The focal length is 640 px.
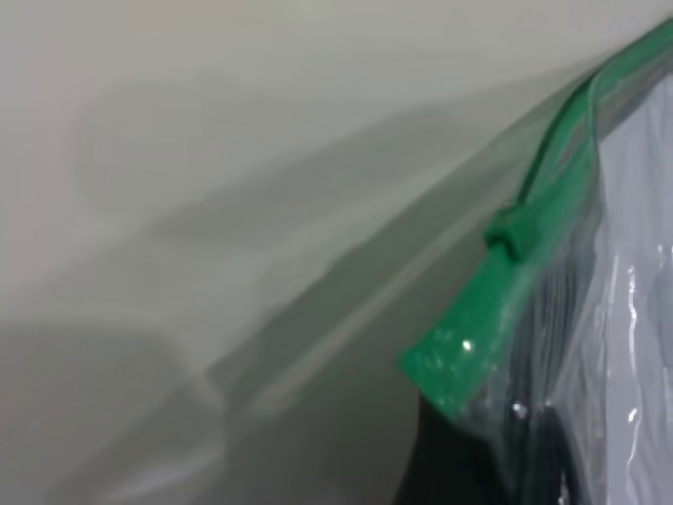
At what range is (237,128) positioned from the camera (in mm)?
146

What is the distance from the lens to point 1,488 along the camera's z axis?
4.14 inches
